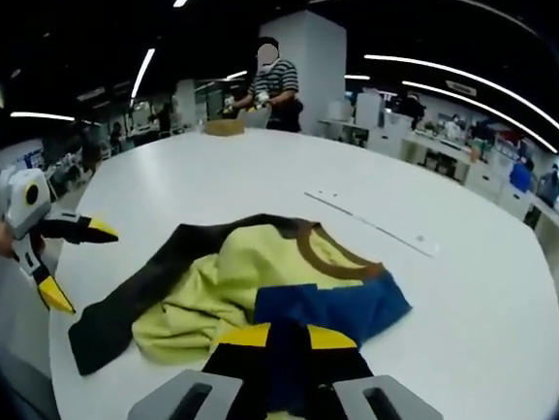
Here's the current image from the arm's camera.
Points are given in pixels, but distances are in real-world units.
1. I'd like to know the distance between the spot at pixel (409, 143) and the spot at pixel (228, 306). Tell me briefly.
Close to 252.9 centimeters.
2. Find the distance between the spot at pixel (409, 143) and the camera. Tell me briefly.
About 196.4 centimeters.
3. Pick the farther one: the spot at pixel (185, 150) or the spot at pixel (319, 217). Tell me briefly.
The spot at pixel (185, 150) is the farther one.
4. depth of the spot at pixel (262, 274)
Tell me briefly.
Roughly 18.8 centimeters.
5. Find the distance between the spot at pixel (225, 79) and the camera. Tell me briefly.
It's roughly 471.4 centimeters from the lens.
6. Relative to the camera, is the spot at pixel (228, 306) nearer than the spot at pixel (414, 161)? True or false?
True
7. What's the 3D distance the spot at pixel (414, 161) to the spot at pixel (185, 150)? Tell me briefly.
Straight line: 278.3 centimeters.
